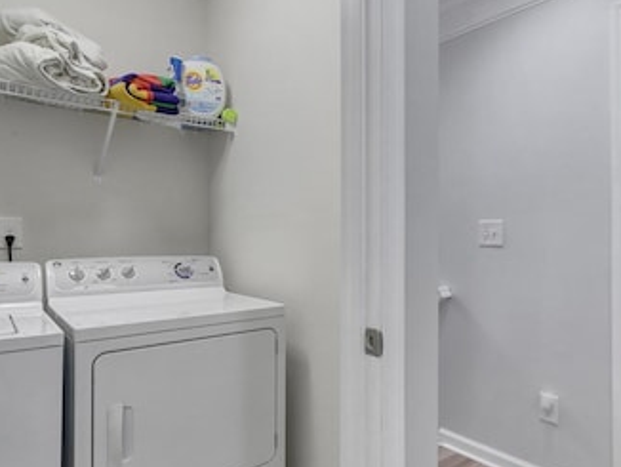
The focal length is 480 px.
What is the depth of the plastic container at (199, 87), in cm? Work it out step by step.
Edge pixels: (200, 57), (200, 118)
Actual span: about 24.4 cm
Span in pixels = 118 - 57 = 61 px
Depth = focal length * actual span / span in pixels = 480 * 24.4 / 61 = 192.0 cm
